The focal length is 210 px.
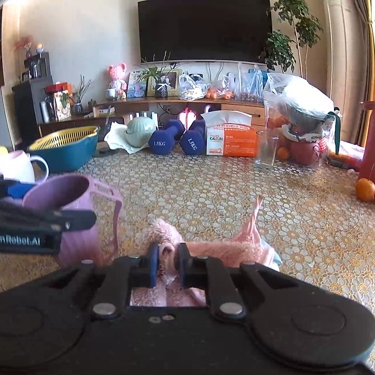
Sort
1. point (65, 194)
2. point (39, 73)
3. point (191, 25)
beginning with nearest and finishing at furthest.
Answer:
1. point (65, 194)
2. point (191, 25)
3. point (39, 73)

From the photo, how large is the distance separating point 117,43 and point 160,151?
1948 mm

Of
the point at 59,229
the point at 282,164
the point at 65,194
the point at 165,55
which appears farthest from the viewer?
the point at 165,55

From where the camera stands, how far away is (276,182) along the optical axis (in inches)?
16.63

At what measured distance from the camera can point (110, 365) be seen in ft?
0.105

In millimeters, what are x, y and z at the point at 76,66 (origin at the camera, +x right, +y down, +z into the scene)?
(-1214, -1402, 1918)

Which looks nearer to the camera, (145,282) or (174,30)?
(145,282)

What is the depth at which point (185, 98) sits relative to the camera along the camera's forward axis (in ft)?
5.332

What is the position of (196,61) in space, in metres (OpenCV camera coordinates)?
(0.105, -1.140, 1.700)

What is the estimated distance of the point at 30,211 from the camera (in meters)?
0.118

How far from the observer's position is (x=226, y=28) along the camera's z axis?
146.2cm

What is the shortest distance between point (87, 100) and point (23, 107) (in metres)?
0.862

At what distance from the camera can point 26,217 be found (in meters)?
0.107

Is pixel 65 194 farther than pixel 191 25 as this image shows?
No

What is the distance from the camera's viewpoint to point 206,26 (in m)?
1.494

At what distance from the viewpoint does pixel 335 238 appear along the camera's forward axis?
267 millimetres

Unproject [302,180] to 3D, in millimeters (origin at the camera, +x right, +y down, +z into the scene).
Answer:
(257, -19, 432)

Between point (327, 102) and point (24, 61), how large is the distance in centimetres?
313.9

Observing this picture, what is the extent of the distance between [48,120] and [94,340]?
8.700ft

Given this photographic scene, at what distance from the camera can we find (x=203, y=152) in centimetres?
53.8

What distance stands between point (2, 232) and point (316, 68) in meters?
2.032

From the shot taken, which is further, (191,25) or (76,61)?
(76,61)

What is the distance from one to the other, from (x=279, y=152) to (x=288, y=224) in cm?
28.6
